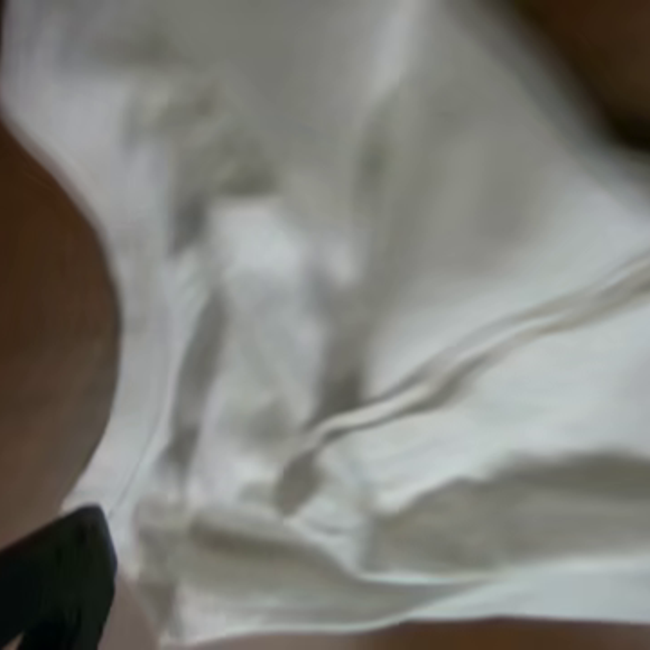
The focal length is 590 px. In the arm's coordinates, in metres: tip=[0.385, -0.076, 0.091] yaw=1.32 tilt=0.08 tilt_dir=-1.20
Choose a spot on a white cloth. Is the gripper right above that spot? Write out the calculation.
White cloth: at (493, 334)
Spot straight below the gripper: (419, 279)
Error right in the picture ≈ 0.025 m
Error up in the picture ≈ -0.020 m
Picture right, in the arm's axes = (cos(yaw), sin(yaw)) = (cos(1.32), sin(1.32)) = (0.248, 0.969)
Picture up, in the arm's axes = (-sin(yaw), cos(yaw)) = (-0.969, 0.248)
Move = error right · picture right + error up · picture up = 0.025 · (0.248, 0.969) + (-0.020) · (-0.969, 0.248) = (0.026, 0.019) m
Goal = tip + move = (0.385, -0.076) + (0.026, 0.019) = (0.411, -0.057) m
Length of the move = √(0.026² + 0.019²) = 0.032 m
Lined up (within 0.02 m)? 0.032 ≥ 0.02, so no
